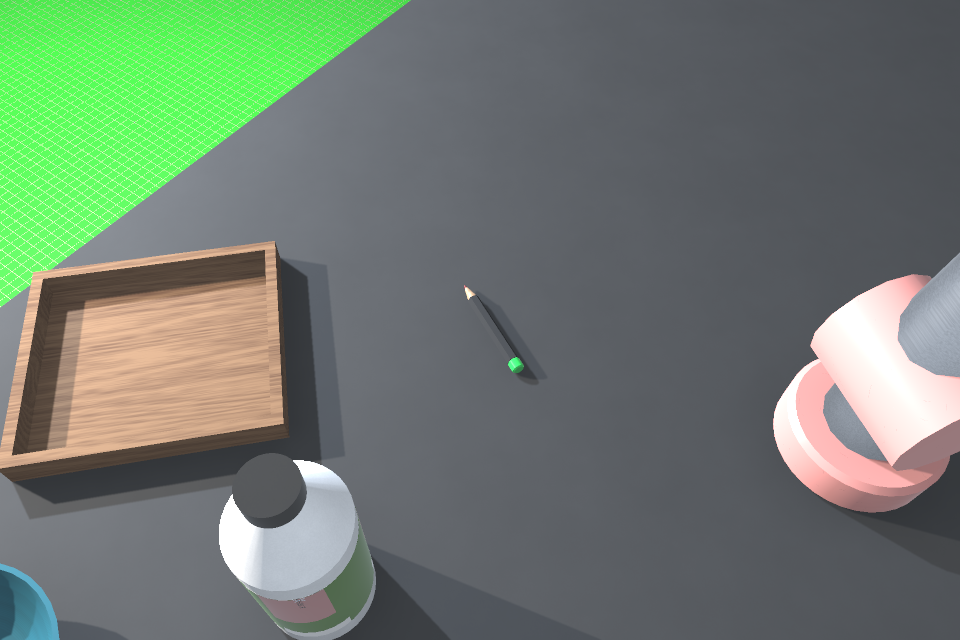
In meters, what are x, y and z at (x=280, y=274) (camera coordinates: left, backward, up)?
(0.155, -0.586, 0.035)

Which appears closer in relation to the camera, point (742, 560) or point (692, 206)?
point (742, 560)

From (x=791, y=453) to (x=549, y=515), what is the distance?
0.164m

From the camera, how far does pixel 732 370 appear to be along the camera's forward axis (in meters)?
0.546

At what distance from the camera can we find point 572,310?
0.575 meters

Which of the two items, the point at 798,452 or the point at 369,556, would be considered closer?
the point at 369,556

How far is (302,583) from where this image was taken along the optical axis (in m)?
0.349

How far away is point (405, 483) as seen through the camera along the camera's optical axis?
1.615ft

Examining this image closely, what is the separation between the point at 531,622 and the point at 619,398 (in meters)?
0.165

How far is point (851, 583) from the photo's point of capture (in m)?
0.460

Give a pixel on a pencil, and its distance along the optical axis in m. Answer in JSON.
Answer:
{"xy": [494, 332], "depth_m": 0.551}

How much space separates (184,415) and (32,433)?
9.9 centimetres

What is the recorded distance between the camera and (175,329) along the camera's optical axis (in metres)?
0.555

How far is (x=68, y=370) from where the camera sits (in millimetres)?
533

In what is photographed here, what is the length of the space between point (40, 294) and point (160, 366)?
108 millimetres

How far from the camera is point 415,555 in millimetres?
466

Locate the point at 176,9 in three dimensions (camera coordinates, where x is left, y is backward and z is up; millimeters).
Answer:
(911, -2263, 933)

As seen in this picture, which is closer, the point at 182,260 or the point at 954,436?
the point at 954,436
